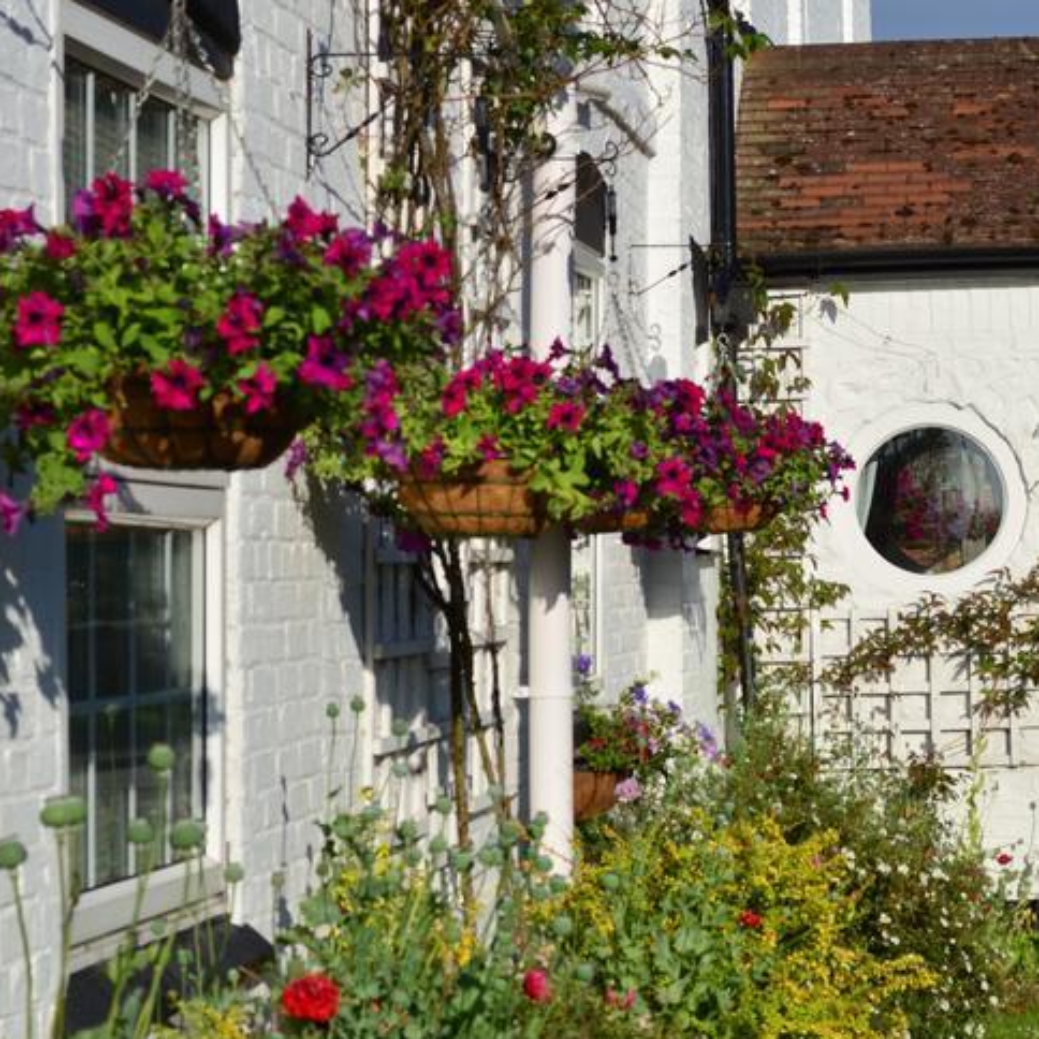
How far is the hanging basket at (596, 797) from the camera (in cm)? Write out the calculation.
Edge pixels: (582, 768), (582, 825)
Physical span ≈ 22.7 cm
Apparent span = 825 − 768 = 57 px
Focal length ≈ 2260 px
Distance from the camera = focal length × physical span / apparent span = 2260 × 22.7 / 57 = 900.0 cm
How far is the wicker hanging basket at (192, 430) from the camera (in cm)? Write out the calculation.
Edge pixels: (110, 418), (285, 454)
Physical span ≈ 34.5 cm
Apparent span = √((285 − 110)² + (454 − 418)²) = 179 px
Distance from the camera = focal length × physical span / apparent span = 2260 × 34.5 / 179 = 435.6 cm
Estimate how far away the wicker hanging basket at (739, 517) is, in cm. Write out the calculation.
Edge pixels: (706, 520), (772, 517)
Physical span ≈ 22.4 cm
Apparent span = √((772 − 706)² + (520 − 517)²) = 66 px
Distance from the camera = focal length × physical span / apparent span = 2260 × 22.4 / 66 = 767.0 cm
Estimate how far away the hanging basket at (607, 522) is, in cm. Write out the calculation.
Edge pixels: (577, 522), (647, 525)
Physical span ≈ 21.4 cm
Apparent span = √((647 − 577)² + (525 − 522)²) = 70 px
Distance from the camera = focal length × physical span / apparent span = 2260 × 21.4 / 70 = 690.9 cm
